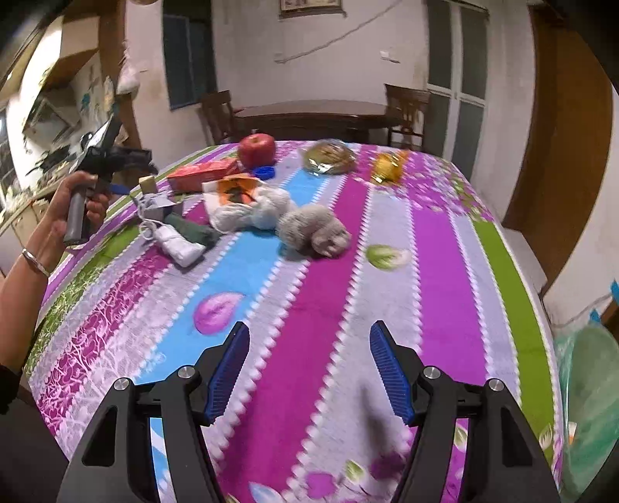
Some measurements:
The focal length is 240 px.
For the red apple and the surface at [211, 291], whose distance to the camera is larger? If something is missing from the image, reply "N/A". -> The red apple
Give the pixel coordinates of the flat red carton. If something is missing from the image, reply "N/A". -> [204, 174]
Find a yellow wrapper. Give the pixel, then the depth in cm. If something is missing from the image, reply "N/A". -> [389, 166], 35.7 centimetres
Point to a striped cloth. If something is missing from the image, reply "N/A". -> [310, 293]
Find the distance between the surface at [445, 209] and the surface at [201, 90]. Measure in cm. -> About 241.3 centimetres
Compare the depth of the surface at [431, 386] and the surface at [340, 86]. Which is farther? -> The surface at [340, 86]
